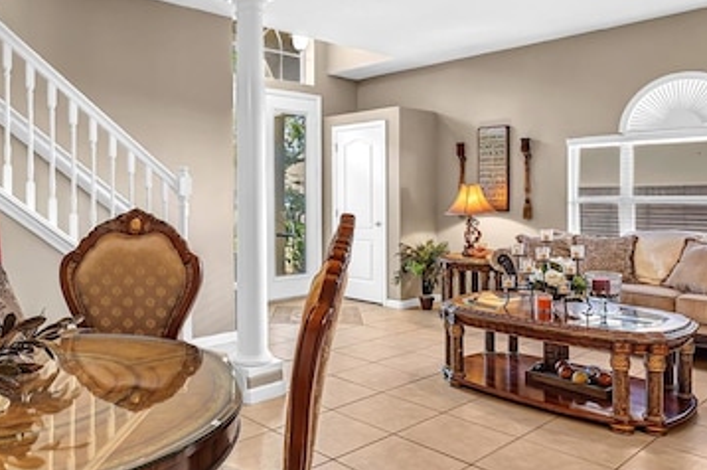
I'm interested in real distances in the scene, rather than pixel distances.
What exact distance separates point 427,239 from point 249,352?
3514 mm

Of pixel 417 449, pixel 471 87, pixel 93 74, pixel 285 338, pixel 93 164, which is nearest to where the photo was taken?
pixel 417 449

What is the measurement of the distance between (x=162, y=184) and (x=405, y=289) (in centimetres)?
327

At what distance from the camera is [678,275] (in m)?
4.81

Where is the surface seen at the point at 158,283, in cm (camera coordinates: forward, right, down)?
(238, -82, 20)

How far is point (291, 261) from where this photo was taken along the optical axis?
689 cm

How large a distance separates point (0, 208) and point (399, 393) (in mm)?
2584

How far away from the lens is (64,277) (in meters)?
2.33

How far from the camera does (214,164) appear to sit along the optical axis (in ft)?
16.2

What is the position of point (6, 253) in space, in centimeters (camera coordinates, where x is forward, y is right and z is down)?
(305, -194, 11)

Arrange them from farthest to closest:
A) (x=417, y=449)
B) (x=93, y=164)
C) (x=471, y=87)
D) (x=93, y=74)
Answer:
1. (x=471, y=87)
2. (x=93, y=74)
3. (x=93, y=164)
4. (x=417, y=449)

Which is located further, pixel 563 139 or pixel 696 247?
pixel 563 139

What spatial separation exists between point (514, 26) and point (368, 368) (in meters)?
3.31

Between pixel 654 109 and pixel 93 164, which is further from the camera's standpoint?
pixel 654 109

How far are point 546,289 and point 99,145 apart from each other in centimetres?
326

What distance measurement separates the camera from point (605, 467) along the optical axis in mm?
2895

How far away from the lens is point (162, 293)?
238 centimetres

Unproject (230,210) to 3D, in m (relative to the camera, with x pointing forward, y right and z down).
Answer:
(5.03, -1.10, -0.22)

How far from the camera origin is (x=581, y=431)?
3.31m

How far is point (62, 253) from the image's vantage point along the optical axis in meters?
3.25

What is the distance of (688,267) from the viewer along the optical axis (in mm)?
4747

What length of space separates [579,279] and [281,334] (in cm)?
253

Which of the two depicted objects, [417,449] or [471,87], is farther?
[471,87]
